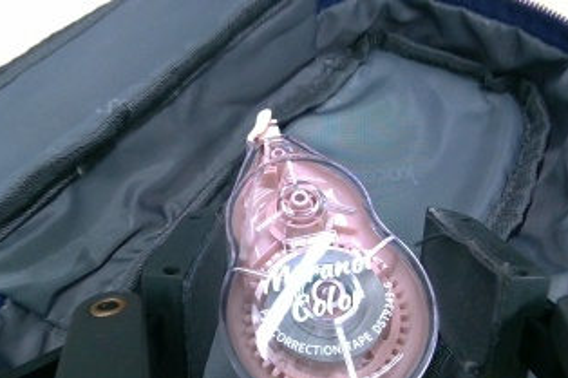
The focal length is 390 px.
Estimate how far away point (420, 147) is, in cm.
16.0
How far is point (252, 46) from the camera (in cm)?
14.6
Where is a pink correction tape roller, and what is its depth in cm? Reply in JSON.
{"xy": [330, 315], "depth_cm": 8.0}
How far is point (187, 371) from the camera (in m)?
0.072
